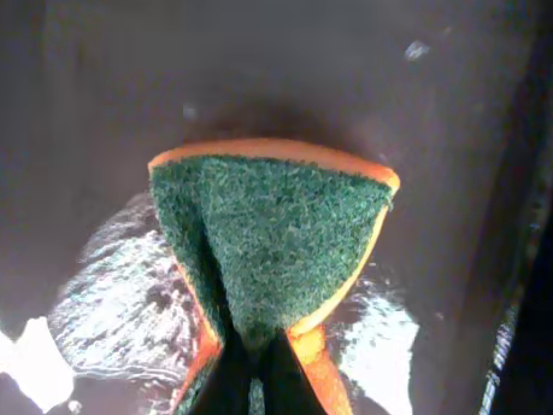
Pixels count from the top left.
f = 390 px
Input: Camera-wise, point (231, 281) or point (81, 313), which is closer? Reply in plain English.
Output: Of point (81, 313) and point (231, 281), the one nearer the lens is point (231, 281).
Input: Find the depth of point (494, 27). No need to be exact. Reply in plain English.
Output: Point (494, 27) lies at roughly 10 cm from the camera.
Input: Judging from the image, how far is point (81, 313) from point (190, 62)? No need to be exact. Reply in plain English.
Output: Point (81, 313) and point (190, 62) sit about 8 cm from each other.
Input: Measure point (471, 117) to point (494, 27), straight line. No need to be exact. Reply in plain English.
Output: The 3D distance between point (471, 117) and point (494, 27) comes to 2 cm.
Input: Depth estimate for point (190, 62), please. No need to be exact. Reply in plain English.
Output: The estimated depth of point (190, 62) from the camera is 11 cm.
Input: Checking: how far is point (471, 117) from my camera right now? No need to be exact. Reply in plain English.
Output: Along the camera's viewing axis, point (471, 117) is 11 cm out.
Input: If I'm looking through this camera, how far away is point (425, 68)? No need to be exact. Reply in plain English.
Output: Point (425, 68) appears at a camera distance of 11 cm.
